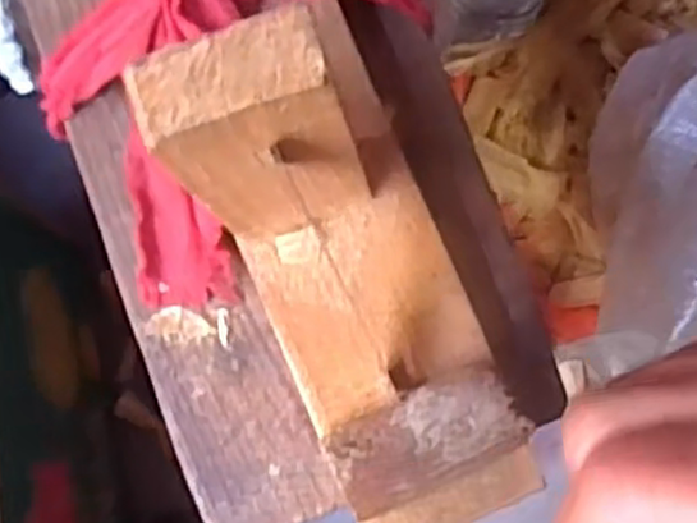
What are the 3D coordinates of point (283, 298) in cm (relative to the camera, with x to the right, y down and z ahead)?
(-1.9, 1.2, 30.8)

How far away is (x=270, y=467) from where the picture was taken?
0.319 m

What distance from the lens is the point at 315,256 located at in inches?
12.19

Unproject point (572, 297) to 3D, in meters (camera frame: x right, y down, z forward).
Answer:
(0.149, 0.024, 0.631)

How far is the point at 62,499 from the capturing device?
1.772 feet

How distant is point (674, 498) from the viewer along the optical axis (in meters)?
0.158

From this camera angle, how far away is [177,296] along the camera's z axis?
0.329 metres

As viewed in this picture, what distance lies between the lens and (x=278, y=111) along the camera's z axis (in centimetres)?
21.8

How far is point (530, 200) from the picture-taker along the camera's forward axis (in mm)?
620

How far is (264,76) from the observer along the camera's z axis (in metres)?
0.214

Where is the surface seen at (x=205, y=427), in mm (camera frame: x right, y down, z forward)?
(-45, 55, 324)

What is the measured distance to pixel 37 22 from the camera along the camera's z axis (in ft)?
1.176

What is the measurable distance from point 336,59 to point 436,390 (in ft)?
0.364
